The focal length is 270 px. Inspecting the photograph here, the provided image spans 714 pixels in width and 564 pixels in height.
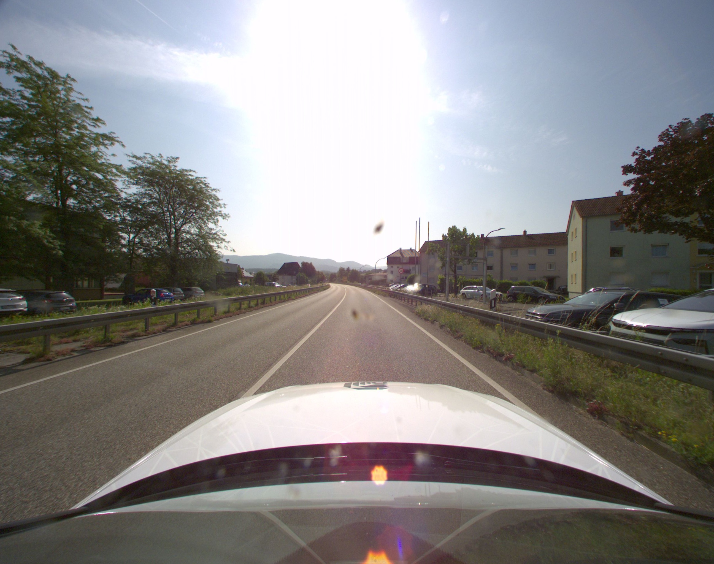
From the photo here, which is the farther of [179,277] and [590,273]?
[179,277]

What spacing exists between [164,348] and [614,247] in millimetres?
40051

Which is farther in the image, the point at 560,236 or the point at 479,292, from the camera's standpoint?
the point at 560,236

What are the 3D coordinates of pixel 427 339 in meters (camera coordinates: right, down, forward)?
(1.70, 1.53, 6.97)

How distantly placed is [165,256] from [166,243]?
12.2 ft

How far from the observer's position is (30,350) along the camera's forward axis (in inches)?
248

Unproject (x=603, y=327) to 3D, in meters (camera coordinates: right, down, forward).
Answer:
(3.83, 0.73, 4.23)

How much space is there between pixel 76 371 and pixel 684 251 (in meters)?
39.0

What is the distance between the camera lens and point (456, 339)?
6.90 metres

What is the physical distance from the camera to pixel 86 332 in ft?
26.2

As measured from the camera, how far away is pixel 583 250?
1077 inches

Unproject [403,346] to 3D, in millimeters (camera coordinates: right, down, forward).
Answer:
(981, 1542, 6310)

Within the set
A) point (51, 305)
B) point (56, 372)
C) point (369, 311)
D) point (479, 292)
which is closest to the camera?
point (56, 372)

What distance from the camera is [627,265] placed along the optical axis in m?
25.6

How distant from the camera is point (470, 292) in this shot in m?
26.8

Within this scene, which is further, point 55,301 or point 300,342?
point 55,301

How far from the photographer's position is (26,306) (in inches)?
537

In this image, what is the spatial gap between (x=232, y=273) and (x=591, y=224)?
50.6 metres

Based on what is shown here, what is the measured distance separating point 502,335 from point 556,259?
5149cm

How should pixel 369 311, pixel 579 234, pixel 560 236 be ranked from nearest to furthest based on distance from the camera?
1. pixel 369 311
2. pixel 579 234
3. pixel 560 236

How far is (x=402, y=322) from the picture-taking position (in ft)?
32.3

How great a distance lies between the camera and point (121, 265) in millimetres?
25693

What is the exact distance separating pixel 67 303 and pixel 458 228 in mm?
31097
